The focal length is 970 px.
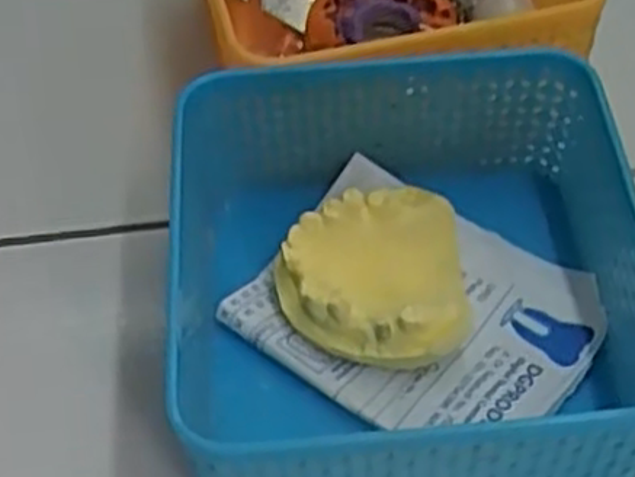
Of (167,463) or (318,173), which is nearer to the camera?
(167,463)

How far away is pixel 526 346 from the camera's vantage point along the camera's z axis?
30.4 centimetres

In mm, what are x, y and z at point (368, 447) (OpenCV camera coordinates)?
(13, 51, 237)

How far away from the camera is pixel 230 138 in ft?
1.076

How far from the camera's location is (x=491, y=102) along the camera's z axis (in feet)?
1.072

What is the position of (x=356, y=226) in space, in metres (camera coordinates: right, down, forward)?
(0.013, -0.004, 0.318)

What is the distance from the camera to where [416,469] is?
0.251 m

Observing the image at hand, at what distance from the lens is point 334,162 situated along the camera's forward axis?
13.46 inches

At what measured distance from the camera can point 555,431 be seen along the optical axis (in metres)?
0.237

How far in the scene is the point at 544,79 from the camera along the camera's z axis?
318mm

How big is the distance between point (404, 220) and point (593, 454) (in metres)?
0.107

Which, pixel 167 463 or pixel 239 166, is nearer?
pixel 167 463

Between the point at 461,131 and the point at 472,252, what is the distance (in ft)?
0.140

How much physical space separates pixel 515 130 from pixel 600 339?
3.17 inches

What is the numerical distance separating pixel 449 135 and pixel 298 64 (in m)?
0.061

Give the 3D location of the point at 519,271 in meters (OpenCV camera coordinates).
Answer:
(0.067, 0.011, 0.321)

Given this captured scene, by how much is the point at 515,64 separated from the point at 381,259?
7.7 cm

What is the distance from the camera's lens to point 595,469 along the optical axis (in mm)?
259

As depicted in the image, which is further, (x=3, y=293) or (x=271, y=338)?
(x=3, y=293)

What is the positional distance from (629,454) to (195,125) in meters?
0.167

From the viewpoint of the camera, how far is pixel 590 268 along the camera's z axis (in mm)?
316
